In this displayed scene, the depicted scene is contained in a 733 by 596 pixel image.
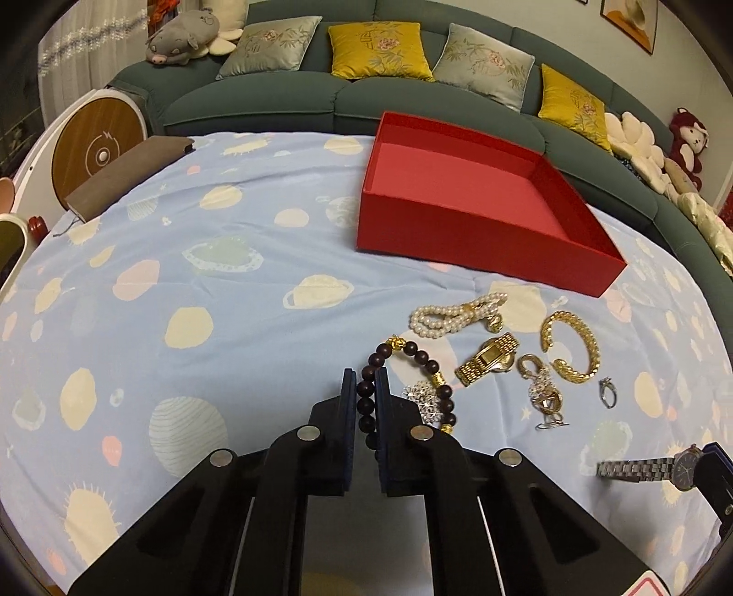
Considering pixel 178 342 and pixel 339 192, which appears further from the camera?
pixel 339 192

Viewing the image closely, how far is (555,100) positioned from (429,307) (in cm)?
138.2

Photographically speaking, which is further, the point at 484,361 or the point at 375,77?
the point at 375,77

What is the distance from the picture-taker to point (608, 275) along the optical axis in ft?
0.60

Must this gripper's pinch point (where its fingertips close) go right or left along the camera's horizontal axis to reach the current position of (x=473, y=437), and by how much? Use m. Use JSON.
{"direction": "right", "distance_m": 0.056}

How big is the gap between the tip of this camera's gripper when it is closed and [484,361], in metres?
0.07

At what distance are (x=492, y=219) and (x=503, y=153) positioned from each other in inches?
9.86

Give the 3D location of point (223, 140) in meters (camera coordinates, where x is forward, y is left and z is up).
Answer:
(0.337, 0.220, 0.255)

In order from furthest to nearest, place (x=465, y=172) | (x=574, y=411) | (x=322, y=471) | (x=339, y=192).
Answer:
(x=465, y=172), (x=339, y=192), (x=574, y=411), (x=322, y=471)

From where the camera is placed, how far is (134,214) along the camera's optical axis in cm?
21.7

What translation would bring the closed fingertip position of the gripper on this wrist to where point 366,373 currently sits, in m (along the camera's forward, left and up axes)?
(0.008, 0.000, 0.002)

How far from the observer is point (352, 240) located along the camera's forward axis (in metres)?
0.21

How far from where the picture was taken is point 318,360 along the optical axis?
0.498 ft

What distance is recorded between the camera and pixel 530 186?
33.1 centimetres

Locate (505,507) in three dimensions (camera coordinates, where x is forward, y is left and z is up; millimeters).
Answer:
(49, -33, -48)

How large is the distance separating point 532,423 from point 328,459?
0.423 ft

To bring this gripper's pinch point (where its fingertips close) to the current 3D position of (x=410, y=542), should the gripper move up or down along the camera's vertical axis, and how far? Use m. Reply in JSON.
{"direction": "down", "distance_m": 0.074}

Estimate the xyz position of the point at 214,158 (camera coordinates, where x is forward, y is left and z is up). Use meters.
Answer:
(0.293, 0.200, 0.194)

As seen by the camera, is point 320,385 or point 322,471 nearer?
point 322,471

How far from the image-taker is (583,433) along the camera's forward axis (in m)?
0.13

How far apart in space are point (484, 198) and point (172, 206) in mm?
336

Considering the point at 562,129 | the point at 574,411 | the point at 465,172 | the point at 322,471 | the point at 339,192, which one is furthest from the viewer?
the point at 562,129

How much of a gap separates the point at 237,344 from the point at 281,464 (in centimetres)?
10.3

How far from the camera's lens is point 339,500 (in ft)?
0.36

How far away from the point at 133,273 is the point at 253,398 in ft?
0.51

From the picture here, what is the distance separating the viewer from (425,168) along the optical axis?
308 millimetres

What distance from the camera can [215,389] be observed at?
0.13 metres
